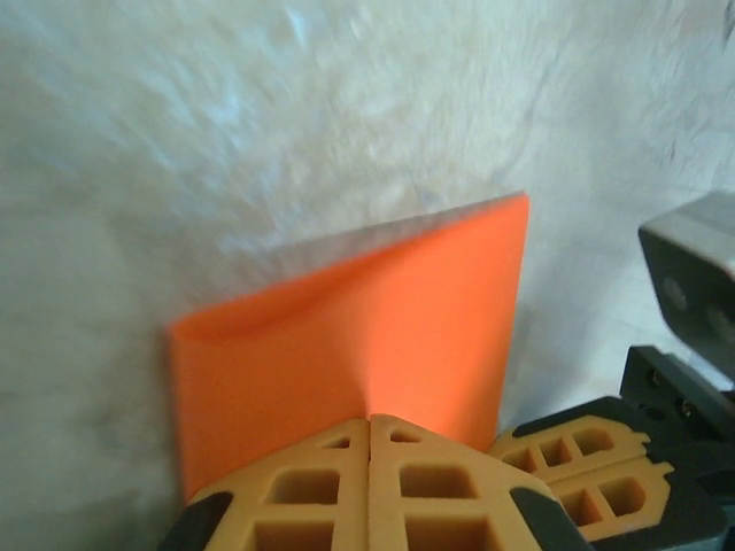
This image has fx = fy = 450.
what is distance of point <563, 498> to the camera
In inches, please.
4.9 in

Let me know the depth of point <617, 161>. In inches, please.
6.3 in

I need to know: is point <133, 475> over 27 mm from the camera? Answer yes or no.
Yes

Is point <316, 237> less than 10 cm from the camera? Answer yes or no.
Yes

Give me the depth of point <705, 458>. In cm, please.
11.9 cm

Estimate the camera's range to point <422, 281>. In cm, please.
9.3 cm

